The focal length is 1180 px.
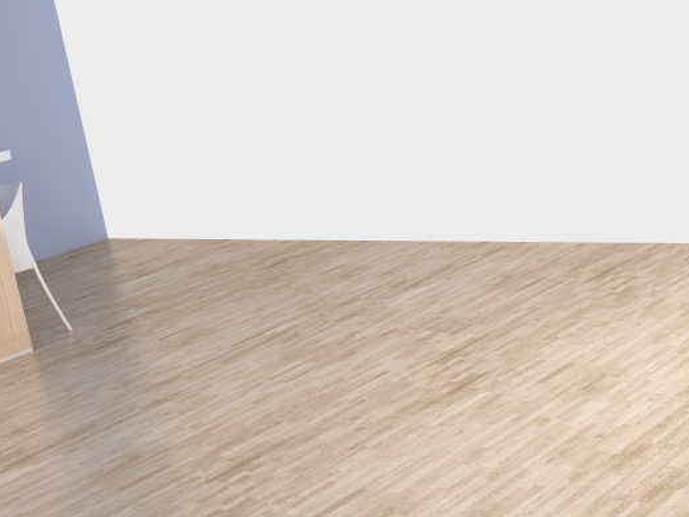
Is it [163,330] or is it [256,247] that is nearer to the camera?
[163,330]

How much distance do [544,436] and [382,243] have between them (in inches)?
129

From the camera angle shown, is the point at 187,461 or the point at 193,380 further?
the point at 193,380

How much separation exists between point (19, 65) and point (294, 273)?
3085 millimetres

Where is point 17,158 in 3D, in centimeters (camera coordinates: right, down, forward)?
(-229, -70, 824)

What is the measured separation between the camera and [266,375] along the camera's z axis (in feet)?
15.2

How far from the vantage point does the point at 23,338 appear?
5701 millimetres

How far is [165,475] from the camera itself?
12.4 feet

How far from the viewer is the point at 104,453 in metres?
4.08

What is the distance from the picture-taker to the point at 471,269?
5728 millimetres

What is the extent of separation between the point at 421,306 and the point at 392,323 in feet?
0.80

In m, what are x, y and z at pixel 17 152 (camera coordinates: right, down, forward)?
(-2.30, -0.75, 8.25)

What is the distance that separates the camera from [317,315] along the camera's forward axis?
17.7 ft

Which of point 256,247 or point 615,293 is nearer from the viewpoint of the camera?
point 615,293

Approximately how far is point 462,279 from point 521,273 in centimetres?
28

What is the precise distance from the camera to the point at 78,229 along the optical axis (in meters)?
8.61

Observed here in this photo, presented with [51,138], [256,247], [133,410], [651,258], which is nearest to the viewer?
[133,410]

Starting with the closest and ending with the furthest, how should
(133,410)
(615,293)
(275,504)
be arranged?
(275,504), (133,410), (615,293)

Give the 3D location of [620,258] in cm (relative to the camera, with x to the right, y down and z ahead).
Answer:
(126, 0, 540)

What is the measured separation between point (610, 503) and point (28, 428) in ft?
7.96

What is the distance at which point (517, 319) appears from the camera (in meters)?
4.75

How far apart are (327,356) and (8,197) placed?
2.25 m

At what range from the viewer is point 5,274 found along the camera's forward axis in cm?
563
